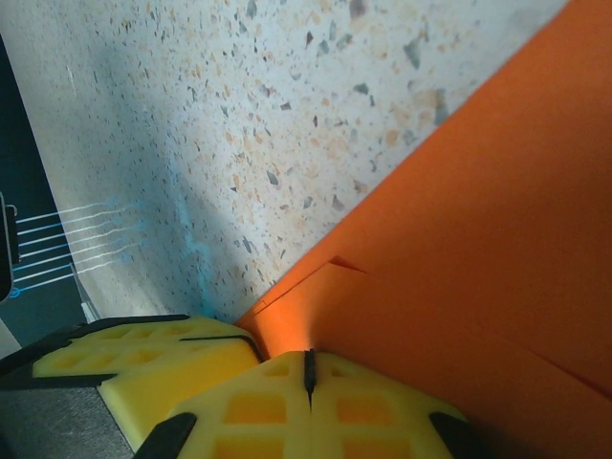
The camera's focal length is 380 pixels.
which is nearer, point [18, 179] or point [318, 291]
point [318, 291]
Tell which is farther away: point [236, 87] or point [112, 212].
point [112, 212]
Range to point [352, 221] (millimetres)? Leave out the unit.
70
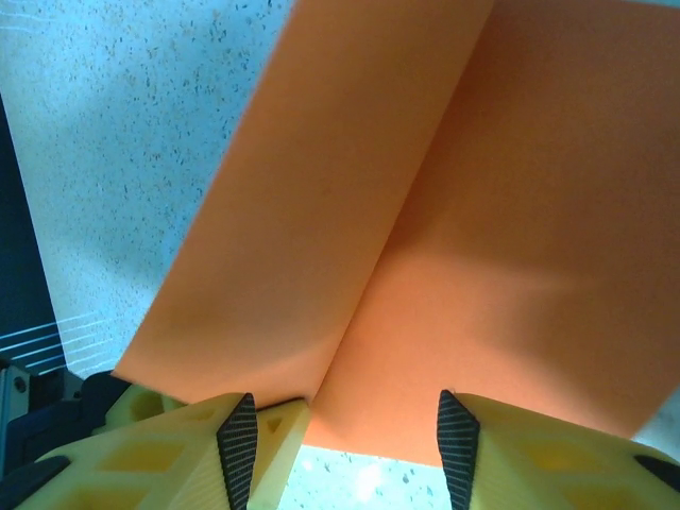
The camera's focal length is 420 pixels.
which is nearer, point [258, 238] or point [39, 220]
point [258, 238]
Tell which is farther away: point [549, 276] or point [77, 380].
point [77, 380]
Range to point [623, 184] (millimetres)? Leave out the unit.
82
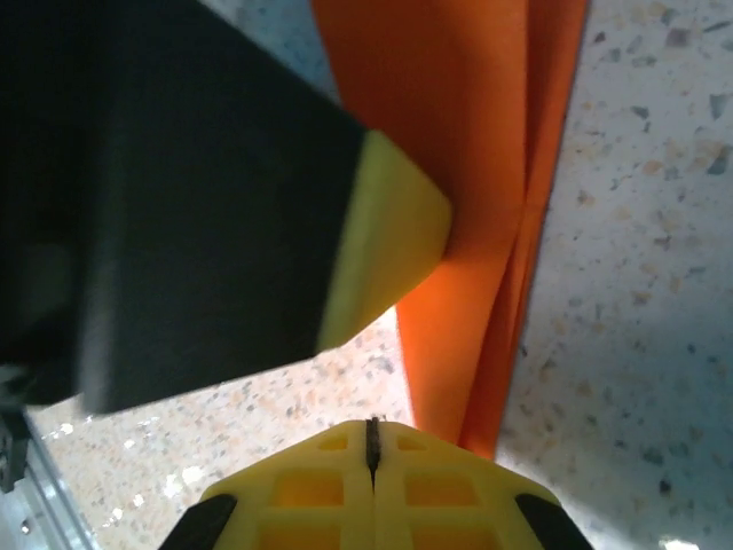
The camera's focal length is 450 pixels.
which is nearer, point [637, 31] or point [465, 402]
point [637, 31]
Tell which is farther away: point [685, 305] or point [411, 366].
point [411, 366]
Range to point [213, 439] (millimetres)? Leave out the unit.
166
